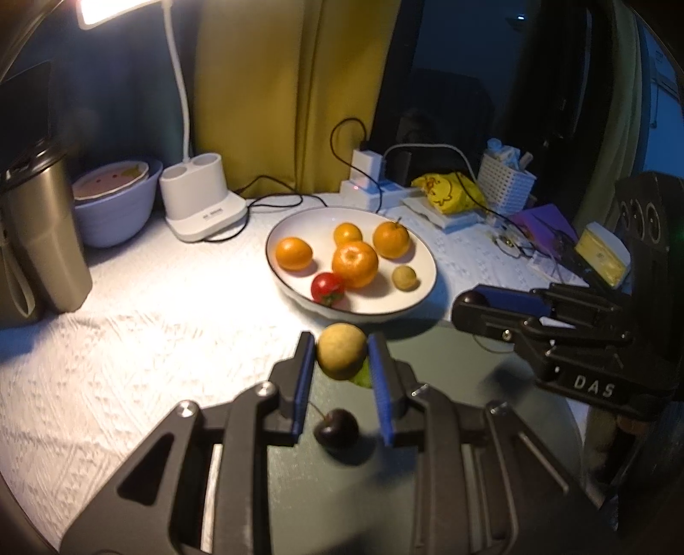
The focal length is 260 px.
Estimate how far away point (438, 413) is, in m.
0.066
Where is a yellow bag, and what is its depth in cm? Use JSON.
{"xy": [445, 193], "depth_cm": 37.9}
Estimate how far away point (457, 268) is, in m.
0.317
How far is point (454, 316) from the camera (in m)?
0.146
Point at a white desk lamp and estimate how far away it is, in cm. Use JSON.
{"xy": [200, 205], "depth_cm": 29.9}
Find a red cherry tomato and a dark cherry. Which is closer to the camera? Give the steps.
Red cherry tomato: pixel (326, 286), depth ≈ 21.7 cm
Dark cherry: pixel (336, 432), depth ≈ 13.2 cm
Comparison: 13.2 < 21.7
Closer: dark cherry
